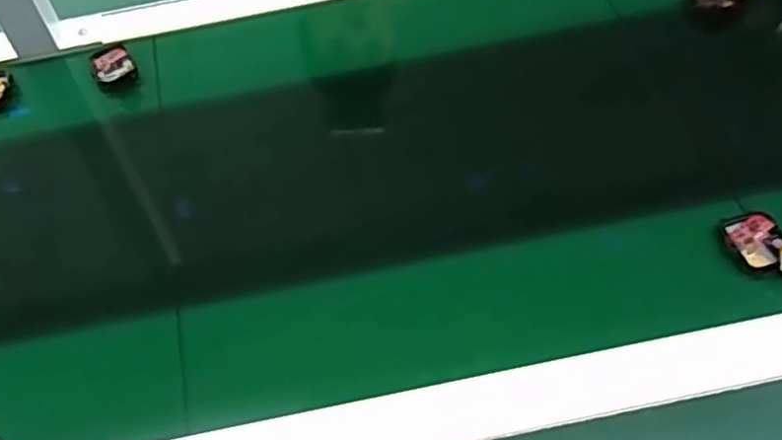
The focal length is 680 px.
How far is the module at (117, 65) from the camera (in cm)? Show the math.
Opposite edges: (92, 77), (133, 58)
Actual size ≈ 4.0 cm
Size in the image = √((133 - 92)² + (77 - 58)²) = 45 px
Distance from the camera = focal length · actual size / size in the image = 680 · 4.0 / 45 = 60.4 cm
